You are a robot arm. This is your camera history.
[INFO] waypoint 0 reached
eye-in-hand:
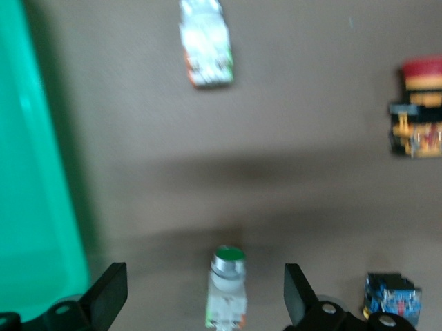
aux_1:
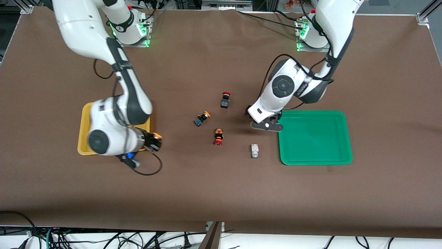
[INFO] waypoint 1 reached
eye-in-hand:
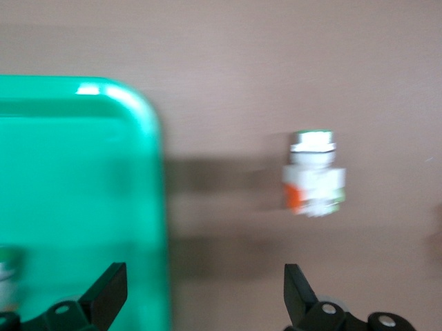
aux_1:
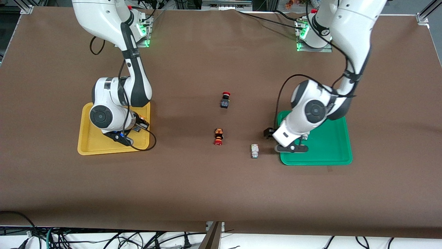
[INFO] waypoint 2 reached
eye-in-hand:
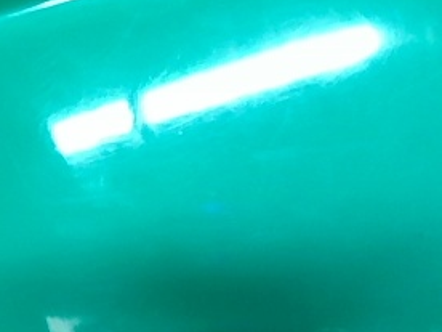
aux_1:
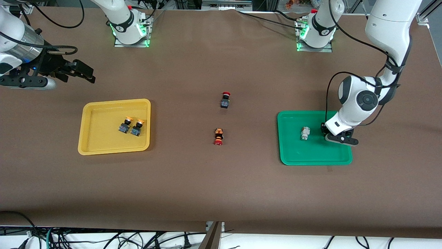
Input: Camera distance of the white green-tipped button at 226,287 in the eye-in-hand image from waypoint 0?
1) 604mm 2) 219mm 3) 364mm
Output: 2
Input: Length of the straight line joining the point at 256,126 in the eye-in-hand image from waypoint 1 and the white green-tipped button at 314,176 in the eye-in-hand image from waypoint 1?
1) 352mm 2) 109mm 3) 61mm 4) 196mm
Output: 3
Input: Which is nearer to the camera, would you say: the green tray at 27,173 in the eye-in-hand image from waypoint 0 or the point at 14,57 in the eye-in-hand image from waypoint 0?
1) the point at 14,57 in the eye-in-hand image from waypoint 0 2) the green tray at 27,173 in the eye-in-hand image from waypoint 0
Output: 1
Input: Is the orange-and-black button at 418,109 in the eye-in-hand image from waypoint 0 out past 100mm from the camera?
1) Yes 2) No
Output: 1
